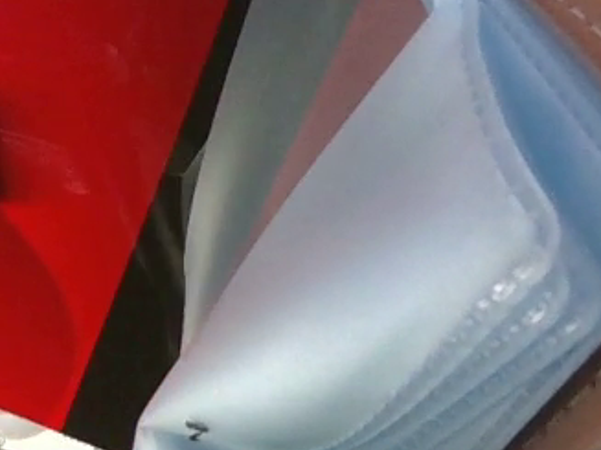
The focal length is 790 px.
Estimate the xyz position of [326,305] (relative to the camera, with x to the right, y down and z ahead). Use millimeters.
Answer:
(3, 7, 73)

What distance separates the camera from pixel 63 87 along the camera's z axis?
8.0 centimetres

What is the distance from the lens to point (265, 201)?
0.080 metres

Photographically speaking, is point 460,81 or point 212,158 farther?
point 212,158

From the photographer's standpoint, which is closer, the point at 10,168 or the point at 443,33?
the point at 443,33

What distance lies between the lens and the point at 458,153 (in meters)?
0.061

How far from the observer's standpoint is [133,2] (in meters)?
0.075

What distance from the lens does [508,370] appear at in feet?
0.203

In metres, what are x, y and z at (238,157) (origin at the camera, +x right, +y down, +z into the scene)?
(-0.006, -0.007, 0.080)

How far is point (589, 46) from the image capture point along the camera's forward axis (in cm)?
5.9

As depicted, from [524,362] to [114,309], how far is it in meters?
0.053

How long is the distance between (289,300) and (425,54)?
0.027m

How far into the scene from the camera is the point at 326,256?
0.240ft

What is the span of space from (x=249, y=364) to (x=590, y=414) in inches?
1.40

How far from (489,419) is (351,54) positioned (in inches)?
1.34

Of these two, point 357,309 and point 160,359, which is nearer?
point 357,309

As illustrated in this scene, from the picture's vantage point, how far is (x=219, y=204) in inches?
3.30

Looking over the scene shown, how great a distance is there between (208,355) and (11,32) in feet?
0.127

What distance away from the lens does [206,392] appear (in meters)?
0.089

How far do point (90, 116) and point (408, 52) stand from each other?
0.034 meters

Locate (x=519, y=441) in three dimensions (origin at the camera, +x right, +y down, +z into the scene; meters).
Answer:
(0.019, 0.018, 0.065)
